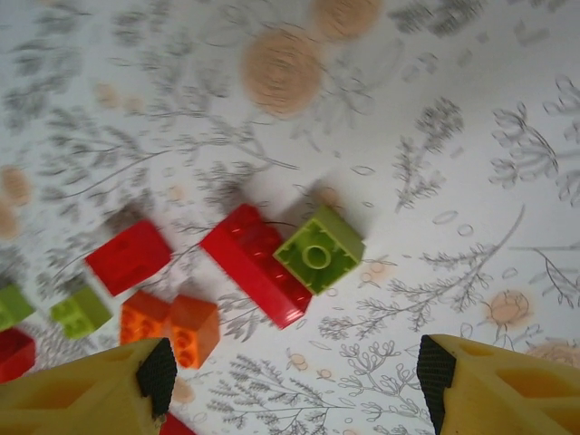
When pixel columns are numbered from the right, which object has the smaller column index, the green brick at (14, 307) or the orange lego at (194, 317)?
the orange lego
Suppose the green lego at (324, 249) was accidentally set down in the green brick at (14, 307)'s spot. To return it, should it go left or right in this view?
right
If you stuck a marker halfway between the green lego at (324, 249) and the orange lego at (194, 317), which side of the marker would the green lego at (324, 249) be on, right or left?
right
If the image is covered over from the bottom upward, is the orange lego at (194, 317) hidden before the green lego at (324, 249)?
yes
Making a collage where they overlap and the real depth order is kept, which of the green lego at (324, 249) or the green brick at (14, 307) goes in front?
the green lego
